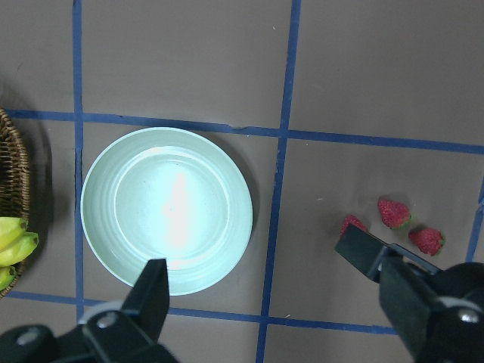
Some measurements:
The breadth of the strawberry at [429, 240] is about 0.027 m.
